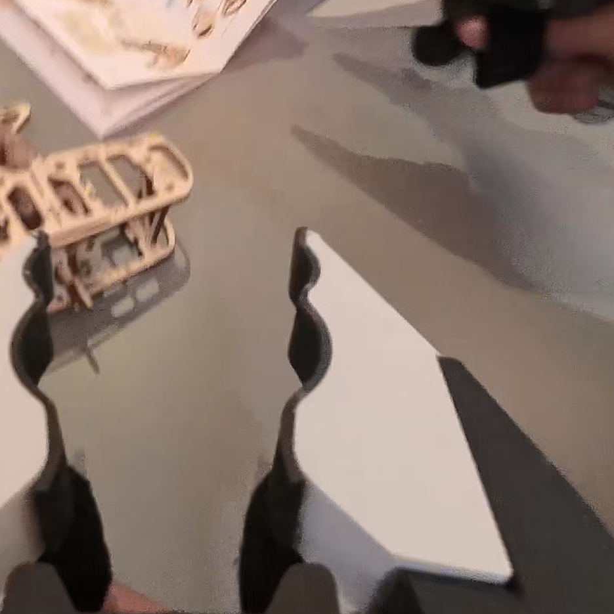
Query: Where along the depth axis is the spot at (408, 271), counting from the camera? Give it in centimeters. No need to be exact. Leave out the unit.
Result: 29
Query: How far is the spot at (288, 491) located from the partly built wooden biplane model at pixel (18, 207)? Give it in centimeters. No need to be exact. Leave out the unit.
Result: 16
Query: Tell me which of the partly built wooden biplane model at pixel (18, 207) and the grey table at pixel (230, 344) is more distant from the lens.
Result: grey table
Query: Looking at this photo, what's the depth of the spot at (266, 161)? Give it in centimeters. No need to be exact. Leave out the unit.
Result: 29
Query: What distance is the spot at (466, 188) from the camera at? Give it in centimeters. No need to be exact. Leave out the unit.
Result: 32
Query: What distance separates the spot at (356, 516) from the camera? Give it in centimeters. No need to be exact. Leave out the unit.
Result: 7
